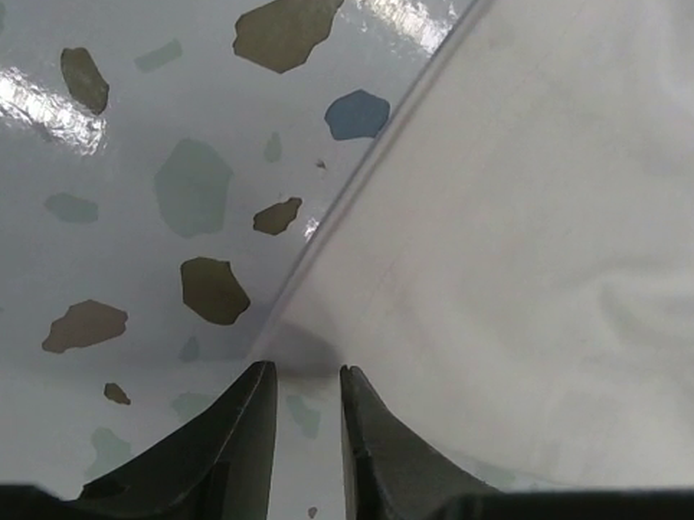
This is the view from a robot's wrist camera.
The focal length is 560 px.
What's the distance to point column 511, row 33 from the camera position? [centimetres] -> 13.8 cm.
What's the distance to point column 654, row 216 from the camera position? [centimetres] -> 16.7 cm.
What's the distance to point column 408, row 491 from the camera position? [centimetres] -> 6.9 cm.
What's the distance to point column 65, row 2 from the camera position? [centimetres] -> 11.4 cm.
